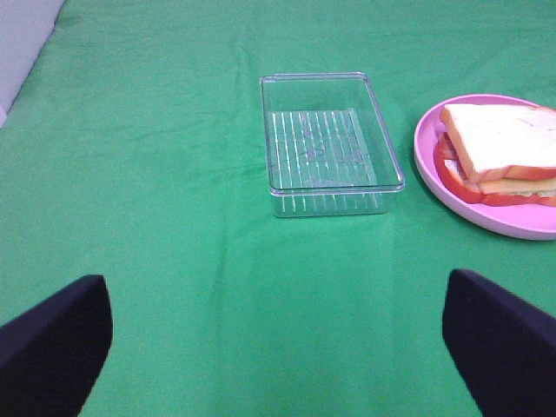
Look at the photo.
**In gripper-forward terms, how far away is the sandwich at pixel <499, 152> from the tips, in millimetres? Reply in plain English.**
The approach-axis offset between the TCP and the sandwich at pixel <499, 152> is 324mm.

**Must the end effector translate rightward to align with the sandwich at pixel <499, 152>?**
Yes.

